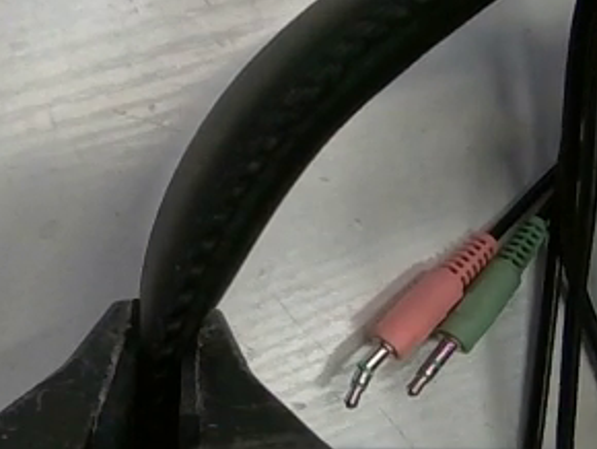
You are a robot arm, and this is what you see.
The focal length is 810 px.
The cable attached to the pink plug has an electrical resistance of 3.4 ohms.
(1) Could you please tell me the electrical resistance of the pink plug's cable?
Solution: 3.4 ohms
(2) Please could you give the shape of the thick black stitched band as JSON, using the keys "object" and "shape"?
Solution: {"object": "thick black stitched band", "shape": "curved arc"}
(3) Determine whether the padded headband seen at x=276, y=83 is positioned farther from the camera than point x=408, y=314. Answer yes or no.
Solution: no
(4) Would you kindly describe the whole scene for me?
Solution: A thick black curved band with stitching along it arches over a pale, streaky surface, with dark gripper jaws at the lower left. To the right, audio plugs with colourful sleeves lie on the surface, and black cables run along the right edge.
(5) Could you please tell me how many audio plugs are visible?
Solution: There are two audio plugs visible.
